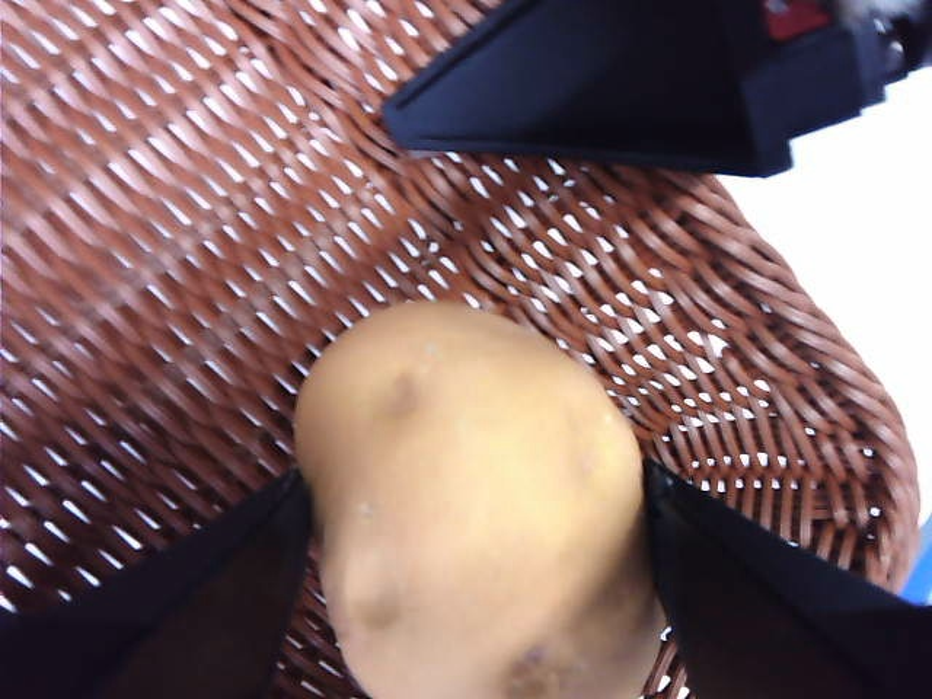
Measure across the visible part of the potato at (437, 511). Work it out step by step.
Real span ~ 5.8 cm
Opposite edges: (318, 528), (639, 484)
Span in pixels = sqrt((639 - 318)**2 + (528 - 484)**2) = 324 px
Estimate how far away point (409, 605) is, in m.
0.101
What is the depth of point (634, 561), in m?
0.118
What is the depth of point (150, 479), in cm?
17.5
